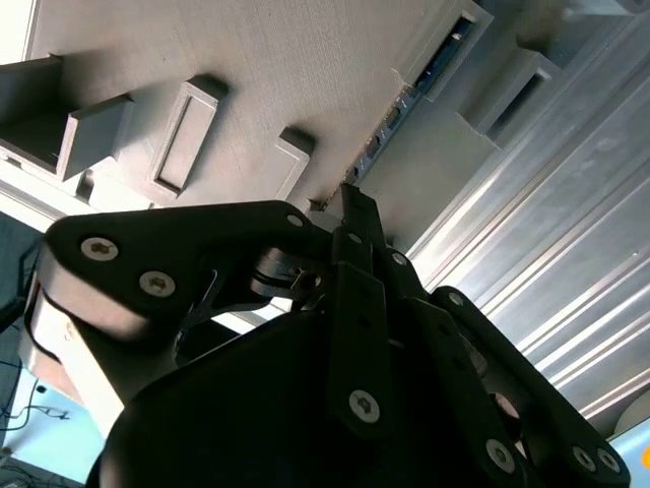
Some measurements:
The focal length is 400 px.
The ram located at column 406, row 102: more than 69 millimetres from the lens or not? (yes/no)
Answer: Yes
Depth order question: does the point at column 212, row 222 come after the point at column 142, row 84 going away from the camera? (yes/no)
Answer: No
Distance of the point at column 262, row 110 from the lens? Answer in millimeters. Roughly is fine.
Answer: Its depth is about 189 millimetres.
